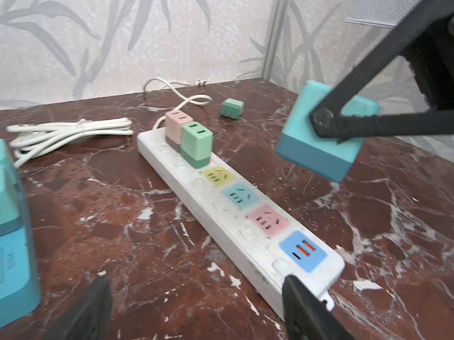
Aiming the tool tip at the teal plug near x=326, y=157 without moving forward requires 75 mm right and 25 mm up.
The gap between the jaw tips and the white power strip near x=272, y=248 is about 156 mm.
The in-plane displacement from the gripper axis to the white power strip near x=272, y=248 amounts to 74 mm right and 90 mm down.
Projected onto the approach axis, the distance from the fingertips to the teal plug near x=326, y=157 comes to 58 mm.
